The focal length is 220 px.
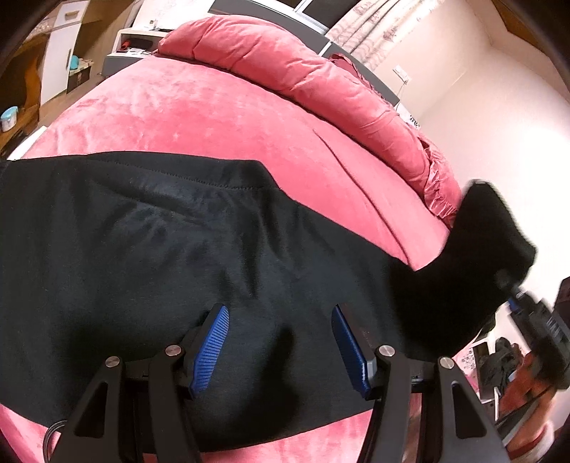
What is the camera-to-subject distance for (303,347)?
15.4 centimetres

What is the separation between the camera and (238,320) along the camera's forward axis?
143 millimetres

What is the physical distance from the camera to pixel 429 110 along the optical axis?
182.1 cm

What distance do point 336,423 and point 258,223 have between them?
19.2cm

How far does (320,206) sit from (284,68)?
478 mm

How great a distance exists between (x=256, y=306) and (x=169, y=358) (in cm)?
9.1

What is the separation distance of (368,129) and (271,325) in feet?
2.414

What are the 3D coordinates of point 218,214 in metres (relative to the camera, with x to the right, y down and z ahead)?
(-0.053, -0.029, 0.180)

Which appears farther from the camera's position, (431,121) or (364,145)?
(431,121)

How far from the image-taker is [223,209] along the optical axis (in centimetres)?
18.4

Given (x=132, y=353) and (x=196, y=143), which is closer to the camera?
(x=132, y=353)

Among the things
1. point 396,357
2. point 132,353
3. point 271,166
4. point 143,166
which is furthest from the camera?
point 271,166

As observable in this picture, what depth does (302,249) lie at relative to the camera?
0.203 meters

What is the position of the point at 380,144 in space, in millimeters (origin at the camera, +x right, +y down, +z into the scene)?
(369, -383, 682)

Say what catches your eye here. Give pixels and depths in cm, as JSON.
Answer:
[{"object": "pink bed", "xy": [200, 118], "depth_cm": 27.0}, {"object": "black pants", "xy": [178, 242], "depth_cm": 14.9}]

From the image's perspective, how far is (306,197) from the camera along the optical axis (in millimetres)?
287

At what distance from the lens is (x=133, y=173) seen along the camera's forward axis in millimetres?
144

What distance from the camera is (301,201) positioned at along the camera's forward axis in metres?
0.276
